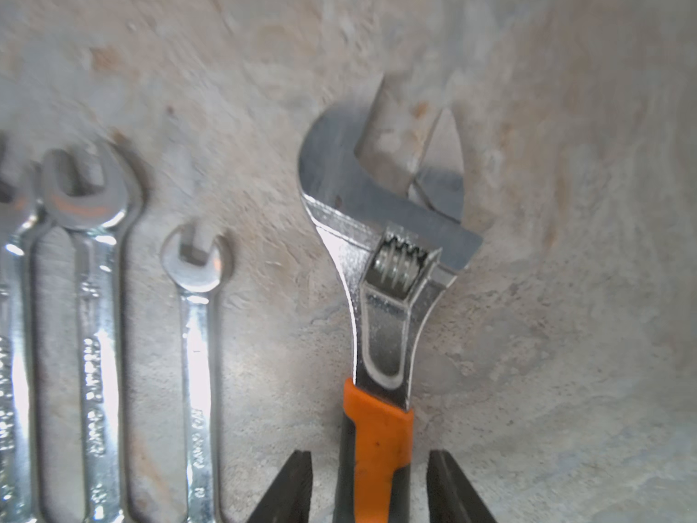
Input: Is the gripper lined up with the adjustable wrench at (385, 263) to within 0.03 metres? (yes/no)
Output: No
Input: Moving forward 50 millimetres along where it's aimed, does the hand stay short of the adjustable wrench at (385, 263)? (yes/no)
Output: No
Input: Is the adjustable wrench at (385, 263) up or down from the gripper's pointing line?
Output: Up
